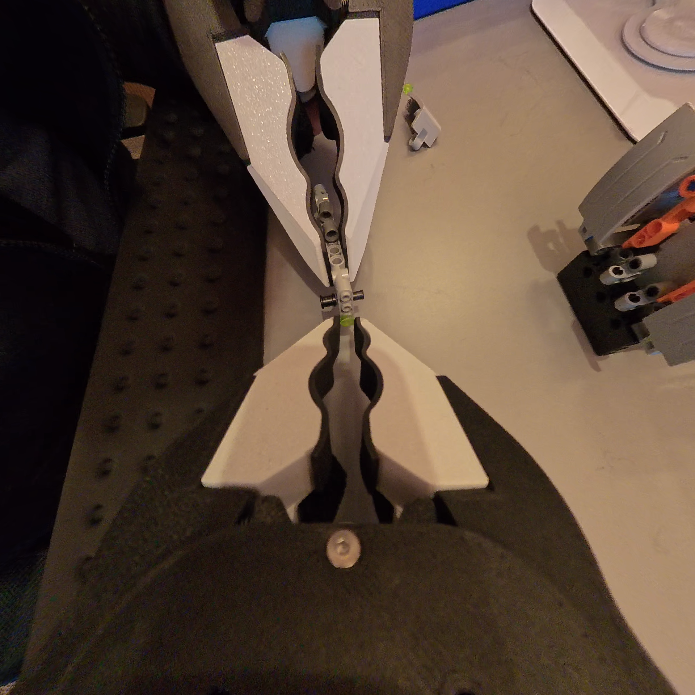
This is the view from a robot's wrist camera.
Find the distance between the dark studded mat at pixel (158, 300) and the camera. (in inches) Looks like 7.0 inches.
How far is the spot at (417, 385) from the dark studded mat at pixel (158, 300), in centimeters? They're about 16.8 centimeters apart.
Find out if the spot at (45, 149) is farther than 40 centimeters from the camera No
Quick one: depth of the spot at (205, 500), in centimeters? I'd say 6.0 centimeters.
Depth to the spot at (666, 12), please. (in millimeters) I'd estimate 244 millimeters.
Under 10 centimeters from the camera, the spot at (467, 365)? No
